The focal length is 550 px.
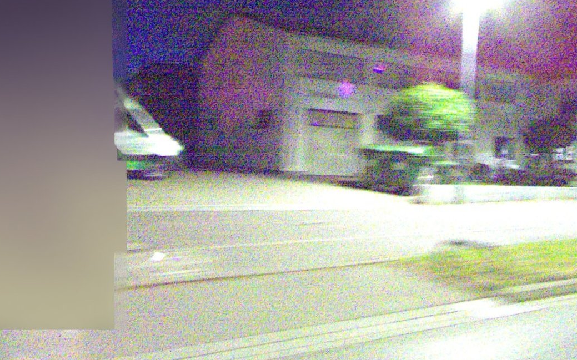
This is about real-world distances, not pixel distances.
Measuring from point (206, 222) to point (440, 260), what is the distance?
4.07 m

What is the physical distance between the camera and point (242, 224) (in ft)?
30.9

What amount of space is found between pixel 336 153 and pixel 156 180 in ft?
39.3

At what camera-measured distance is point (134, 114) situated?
53.1 feet

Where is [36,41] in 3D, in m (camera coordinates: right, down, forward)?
(-21.84, -11.54, 46.34)

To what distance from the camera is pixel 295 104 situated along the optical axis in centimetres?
2395

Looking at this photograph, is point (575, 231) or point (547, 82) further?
point (547, 82)

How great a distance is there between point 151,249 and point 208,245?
2.63 feet

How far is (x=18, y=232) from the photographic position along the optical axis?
765 centimetres

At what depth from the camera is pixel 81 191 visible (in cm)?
1188

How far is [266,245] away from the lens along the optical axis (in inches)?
307

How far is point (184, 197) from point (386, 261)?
622cm

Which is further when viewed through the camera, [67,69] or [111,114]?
[67,69]

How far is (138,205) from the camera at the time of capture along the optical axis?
10764 millimetres

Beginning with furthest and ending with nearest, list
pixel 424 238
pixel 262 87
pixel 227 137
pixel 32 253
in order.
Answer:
pixel 227 137, pixel 262 87, pixel 424 238, pixel 32 253

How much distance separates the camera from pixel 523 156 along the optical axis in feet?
105

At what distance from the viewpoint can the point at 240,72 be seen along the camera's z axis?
27.4m

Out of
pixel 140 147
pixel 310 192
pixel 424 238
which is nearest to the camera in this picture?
pixel 424 238

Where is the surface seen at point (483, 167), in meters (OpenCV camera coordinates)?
(10.60, -0.66, 30.21)

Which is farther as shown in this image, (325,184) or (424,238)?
(325,184)

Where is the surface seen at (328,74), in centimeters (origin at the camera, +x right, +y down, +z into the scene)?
(181, -467, 2487)

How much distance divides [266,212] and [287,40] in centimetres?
1418

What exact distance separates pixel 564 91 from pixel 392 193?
20.1 m
